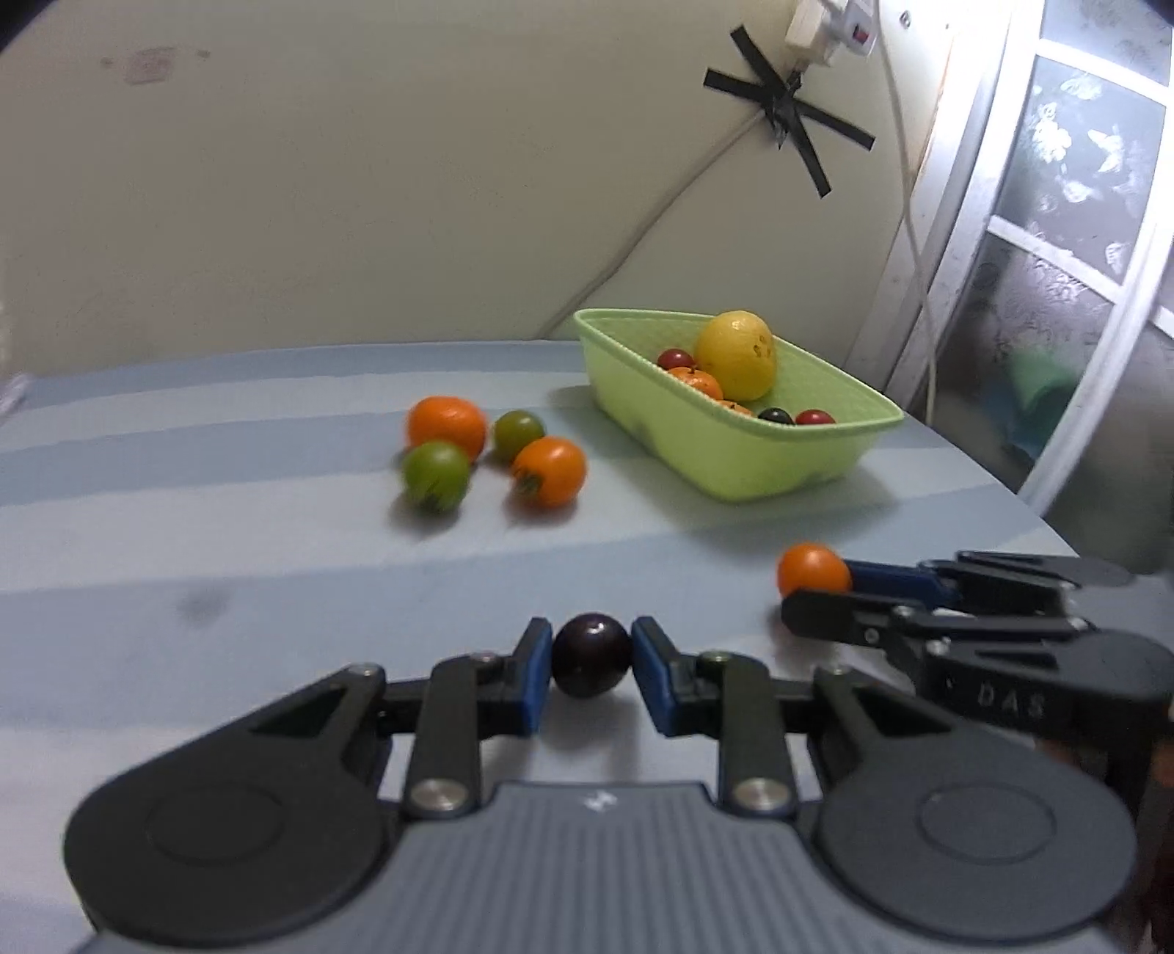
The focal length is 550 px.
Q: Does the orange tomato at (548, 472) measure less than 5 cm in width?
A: Yep
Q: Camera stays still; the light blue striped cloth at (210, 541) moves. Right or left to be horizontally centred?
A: Right
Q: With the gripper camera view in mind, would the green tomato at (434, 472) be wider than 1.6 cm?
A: Yep
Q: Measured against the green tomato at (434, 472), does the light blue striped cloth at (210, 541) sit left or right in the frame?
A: Left
